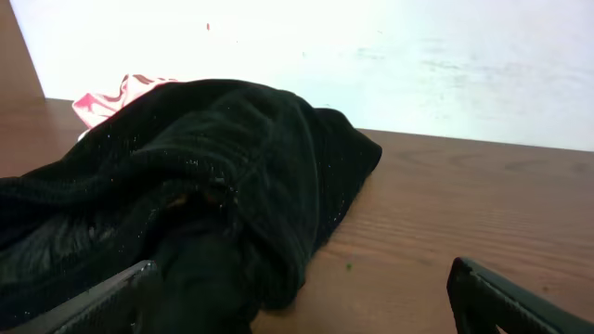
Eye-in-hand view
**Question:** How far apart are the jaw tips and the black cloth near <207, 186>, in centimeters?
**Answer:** 10.5 cm.

